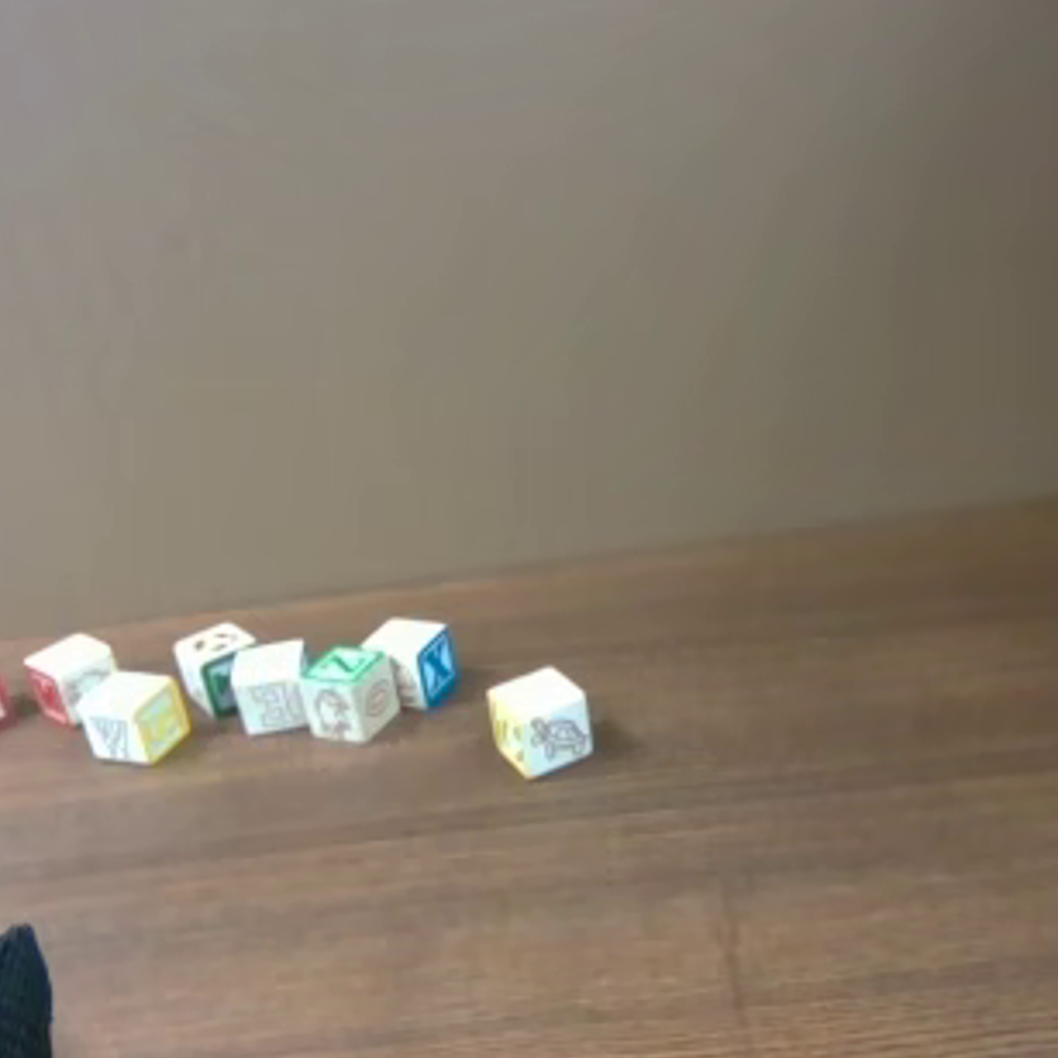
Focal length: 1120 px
In reality, the whitish wooden cube at column 542, row 715 is 3.9 centimeters wide.
The width across the outline-printed cube at column 349, row 694 works out to 3.9 centimeters.
From the lens, the outline-printed cube at column 349, row 694 is about 48.2 centimeters away.
The estimated depth of the whitish wooden cube at column 542, row 715 from the camera is 44.5 centimeters.
